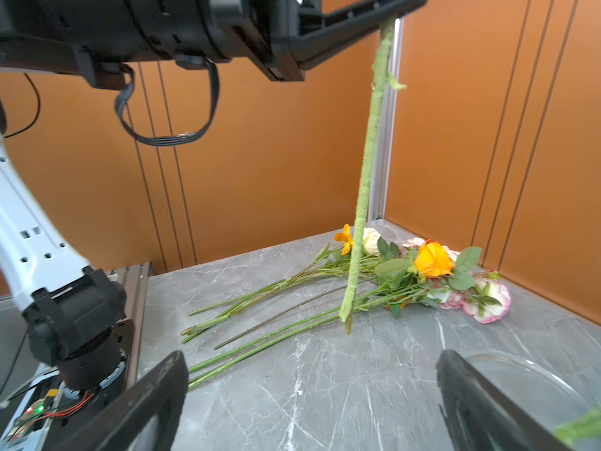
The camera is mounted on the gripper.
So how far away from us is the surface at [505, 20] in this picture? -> 0.488m
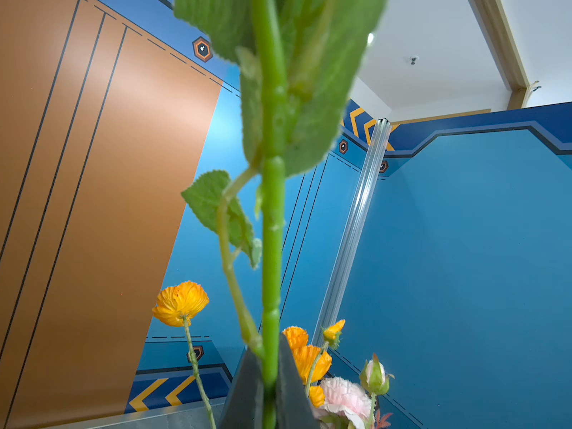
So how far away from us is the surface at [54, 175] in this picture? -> 0.404m
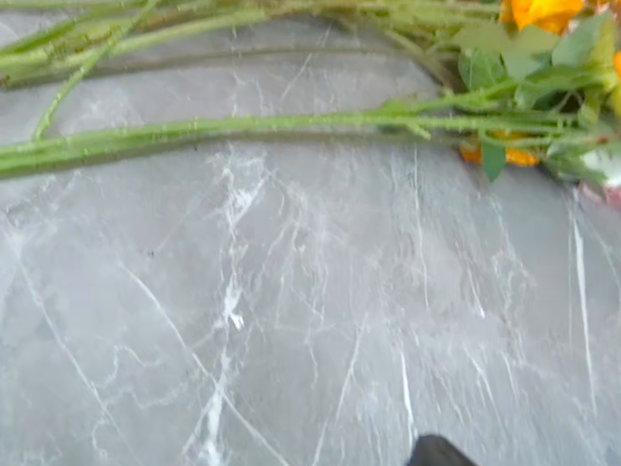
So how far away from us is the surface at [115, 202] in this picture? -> 0.265m
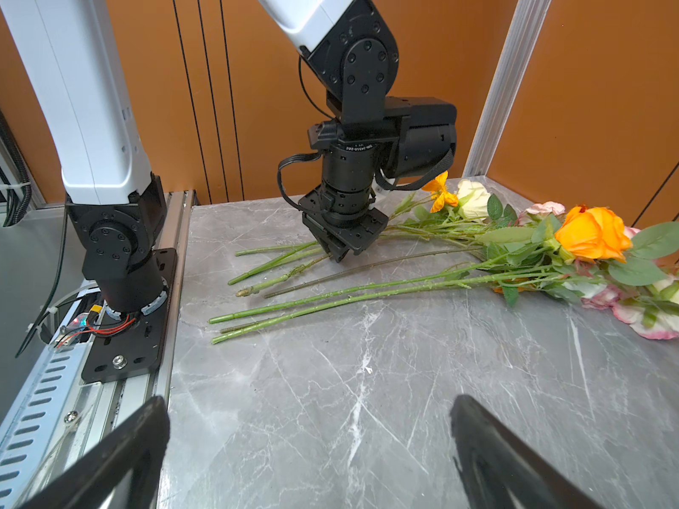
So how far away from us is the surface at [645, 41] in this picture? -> 0.500m
